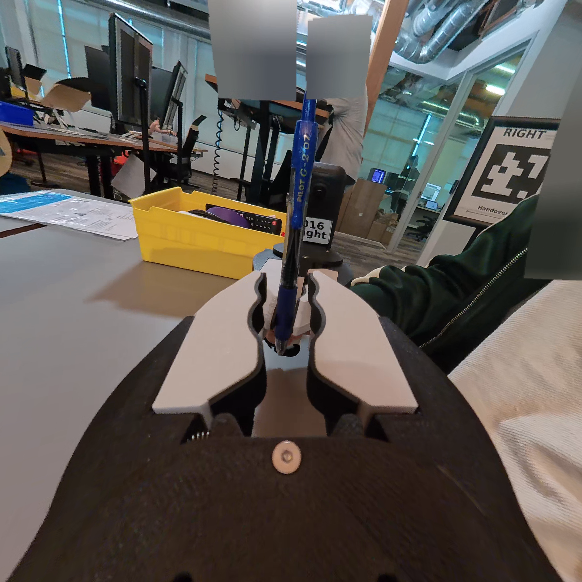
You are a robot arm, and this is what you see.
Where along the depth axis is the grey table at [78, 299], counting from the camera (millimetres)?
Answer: 308 millimetres
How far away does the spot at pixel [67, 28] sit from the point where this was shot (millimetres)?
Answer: 4972 millimetres
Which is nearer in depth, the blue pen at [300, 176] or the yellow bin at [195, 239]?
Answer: the blue pen
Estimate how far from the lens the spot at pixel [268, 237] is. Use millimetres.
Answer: 404 millimetres
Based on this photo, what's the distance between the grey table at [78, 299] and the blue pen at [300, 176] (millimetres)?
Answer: 343 millimetres
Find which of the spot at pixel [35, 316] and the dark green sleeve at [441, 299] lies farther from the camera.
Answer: the dark green sleeve at [441, 299]
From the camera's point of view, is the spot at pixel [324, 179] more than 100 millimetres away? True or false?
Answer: true
